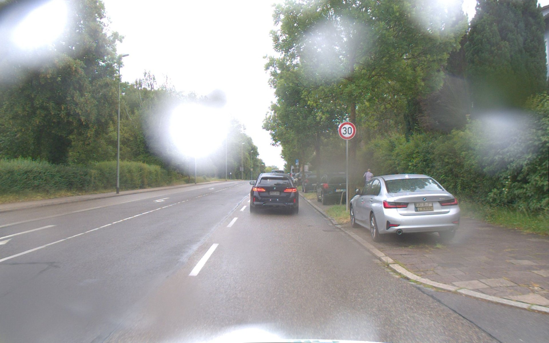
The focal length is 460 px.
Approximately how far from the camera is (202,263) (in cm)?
782

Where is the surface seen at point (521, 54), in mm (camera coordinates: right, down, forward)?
(9665, -4339, 18375)

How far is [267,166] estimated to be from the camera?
1690 cm

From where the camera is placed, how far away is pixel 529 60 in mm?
18330

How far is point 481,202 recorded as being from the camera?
15.0 meters

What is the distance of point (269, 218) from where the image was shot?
1662 cm

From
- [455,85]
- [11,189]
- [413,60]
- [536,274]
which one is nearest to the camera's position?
[536,274]

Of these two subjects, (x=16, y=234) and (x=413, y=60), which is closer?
(x=16, y=234)

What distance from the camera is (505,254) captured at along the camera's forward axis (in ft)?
27.8

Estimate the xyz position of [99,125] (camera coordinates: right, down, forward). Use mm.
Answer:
(-12281, -2827, 31677)

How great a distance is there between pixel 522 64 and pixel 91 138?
79.5 ft

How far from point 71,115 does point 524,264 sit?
27111mm

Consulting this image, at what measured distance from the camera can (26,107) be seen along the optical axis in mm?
27260

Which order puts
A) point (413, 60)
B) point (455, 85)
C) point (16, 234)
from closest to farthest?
point (16, 234) → point (413, 60) → point (455, 85)

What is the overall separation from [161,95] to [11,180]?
3314cm

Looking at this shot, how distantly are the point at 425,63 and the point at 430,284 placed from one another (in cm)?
1129

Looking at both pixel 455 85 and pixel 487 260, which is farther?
pixel 455 85

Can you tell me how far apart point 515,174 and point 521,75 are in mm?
6842

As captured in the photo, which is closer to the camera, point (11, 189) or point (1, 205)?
point (1, 205)

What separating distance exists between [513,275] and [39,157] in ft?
103

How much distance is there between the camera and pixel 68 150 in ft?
109

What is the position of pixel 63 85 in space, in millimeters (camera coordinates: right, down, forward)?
(-13575, -5034, 29155)

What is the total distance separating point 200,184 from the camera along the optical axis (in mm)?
66372
